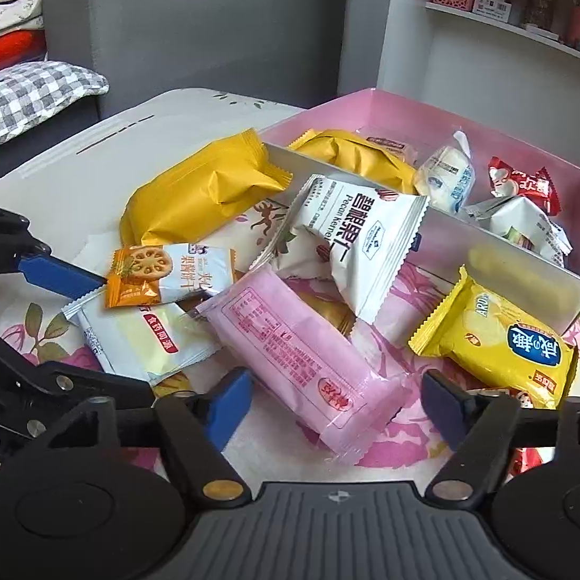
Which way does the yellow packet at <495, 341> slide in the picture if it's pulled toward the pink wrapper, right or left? left
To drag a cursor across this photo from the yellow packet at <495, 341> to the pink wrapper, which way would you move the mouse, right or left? left
